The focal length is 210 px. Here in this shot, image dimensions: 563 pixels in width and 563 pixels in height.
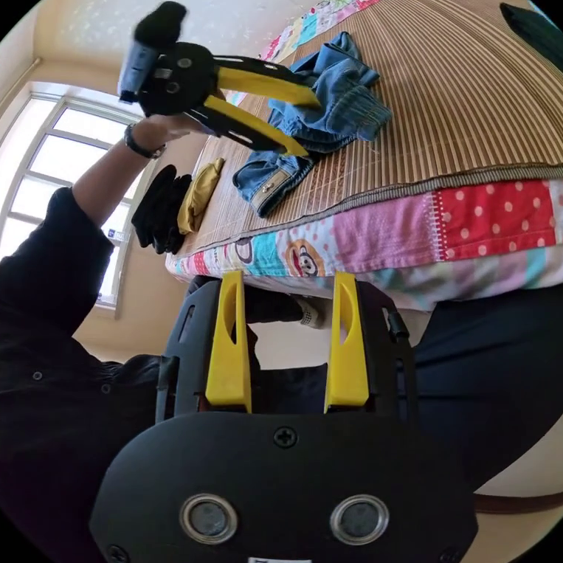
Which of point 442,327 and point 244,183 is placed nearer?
point 442,327

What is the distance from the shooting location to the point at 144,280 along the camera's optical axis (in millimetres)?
1354

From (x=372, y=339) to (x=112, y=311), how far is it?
1688 mm

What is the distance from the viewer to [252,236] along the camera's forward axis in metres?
0.337

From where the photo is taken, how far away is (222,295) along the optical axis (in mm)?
95

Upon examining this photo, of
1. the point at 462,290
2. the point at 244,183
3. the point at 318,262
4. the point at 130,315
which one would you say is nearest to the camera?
the point at 462,290

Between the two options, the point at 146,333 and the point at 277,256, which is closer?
the point at 277,256

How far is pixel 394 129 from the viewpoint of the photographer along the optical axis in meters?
0.161

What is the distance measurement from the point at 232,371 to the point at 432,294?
0.222m

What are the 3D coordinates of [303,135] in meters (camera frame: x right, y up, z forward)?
(0.027, 0.183, 0.221)

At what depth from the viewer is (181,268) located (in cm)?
78.1

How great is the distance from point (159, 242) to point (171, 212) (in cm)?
13.8

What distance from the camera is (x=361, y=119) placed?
156mm

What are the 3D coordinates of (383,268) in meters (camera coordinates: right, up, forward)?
(0.100, 0.013, 0.187)

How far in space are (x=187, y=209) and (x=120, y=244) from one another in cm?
105.9

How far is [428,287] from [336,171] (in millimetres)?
166

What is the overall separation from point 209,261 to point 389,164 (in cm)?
45.1

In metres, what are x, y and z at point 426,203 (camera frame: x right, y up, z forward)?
(0.116, 0.062, 0.134)

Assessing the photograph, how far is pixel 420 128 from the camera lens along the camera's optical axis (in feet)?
0.451

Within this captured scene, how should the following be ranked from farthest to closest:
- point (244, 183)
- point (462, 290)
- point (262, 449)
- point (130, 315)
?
1. point (130, 315)
2. point (244, 183)
3. point (462, 290)
4. point (262, 449)

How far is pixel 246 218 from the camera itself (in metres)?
0.358

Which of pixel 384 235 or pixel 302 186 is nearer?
pixel 384 235

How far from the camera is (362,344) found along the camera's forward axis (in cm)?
7.5
